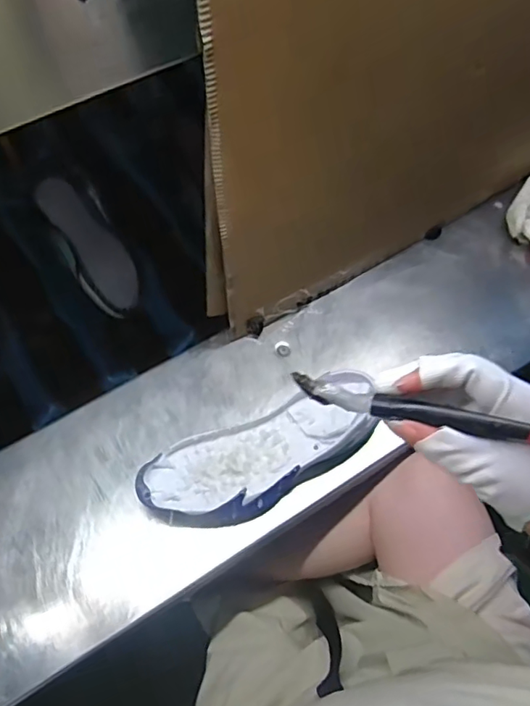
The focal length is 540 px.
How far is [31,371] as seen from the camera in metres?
0.69

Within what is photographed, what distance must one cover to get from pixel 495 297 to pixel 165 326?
42.1cm

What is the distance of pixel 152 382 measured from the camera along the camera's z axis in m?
0.61

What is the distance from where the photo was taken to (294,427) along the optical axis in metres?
0.57

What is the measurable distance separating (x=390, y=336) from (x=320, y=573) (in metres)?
0.30

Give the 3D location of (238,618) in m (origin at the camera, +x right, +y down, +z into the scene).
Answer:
(-0.032, 0.319, 0.602)

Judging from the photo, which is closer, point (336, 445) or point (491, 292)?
point (336, 445)

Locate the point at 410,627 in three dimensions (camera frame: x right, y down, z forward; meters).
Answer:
(0.144, 0.274, 0.503)

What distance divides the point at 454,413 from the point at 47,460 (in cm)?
42.8

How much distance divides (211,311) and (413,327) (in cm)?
24.7

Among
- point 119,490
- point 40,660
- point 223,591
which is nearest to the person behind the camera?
point 40,660

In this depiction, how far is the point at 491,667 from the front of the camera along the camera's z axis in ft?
1.09

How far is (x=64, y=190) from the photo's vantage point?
28.00 inches

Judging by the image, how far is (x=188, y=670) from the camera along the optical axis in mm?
631

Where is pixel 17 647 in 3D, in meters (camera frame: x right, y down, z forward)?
(-0.234, 0.277, 0.464)

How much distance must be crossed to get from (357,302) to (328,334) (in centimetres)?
5.9

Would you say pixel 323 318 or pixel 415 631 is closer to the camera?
pixel 415 631

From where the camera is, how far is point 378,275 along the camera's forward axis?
0.71 m

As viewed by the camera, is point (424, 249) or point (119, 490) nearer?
point (119, 490)

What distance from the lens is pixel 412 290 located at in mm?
704

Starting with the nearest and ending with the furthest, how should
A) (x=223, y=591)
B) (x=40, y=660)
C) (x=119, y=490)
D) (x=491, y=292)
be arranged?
(x=40, y=660) → (x=119, y=490) → (x=223, y=591) → (x=491, y=292)

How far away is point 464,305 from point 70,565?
551 millimetres

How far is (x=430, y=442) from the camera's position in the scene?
1.065 feet
